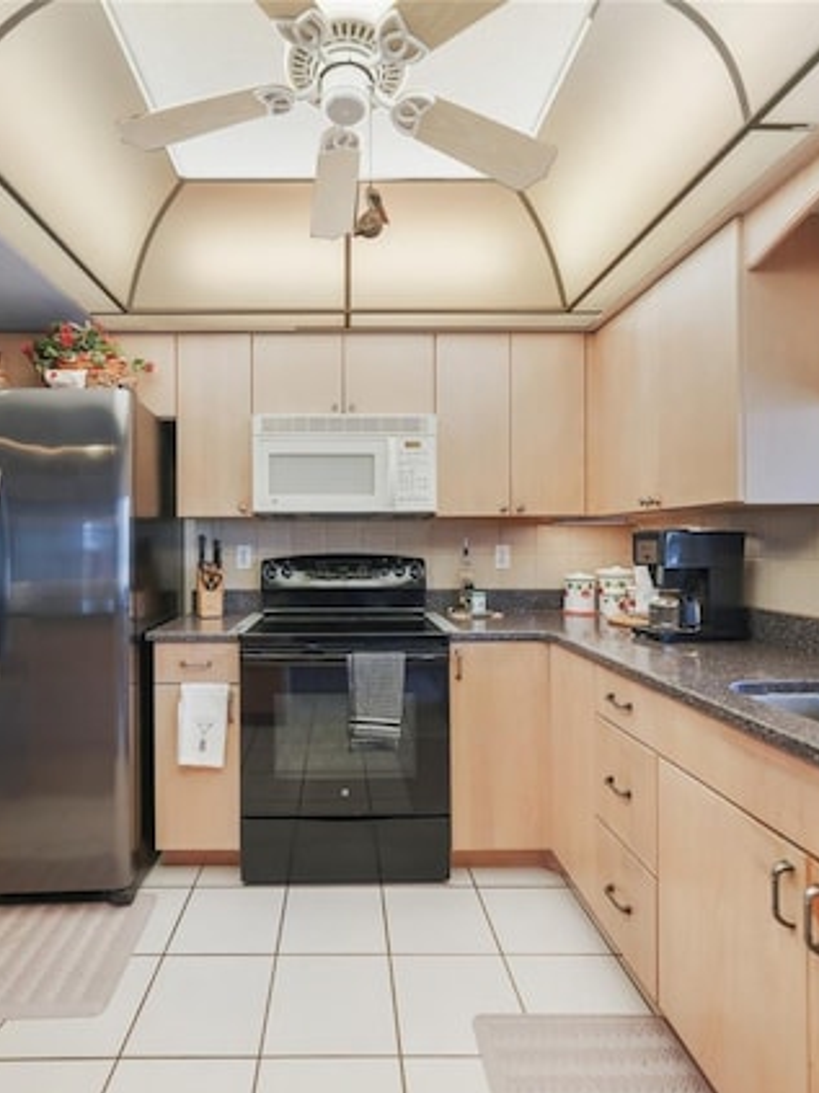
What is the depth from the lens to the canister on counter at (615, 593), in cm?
274.4
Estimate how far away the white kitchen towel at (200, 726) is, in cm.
237.1
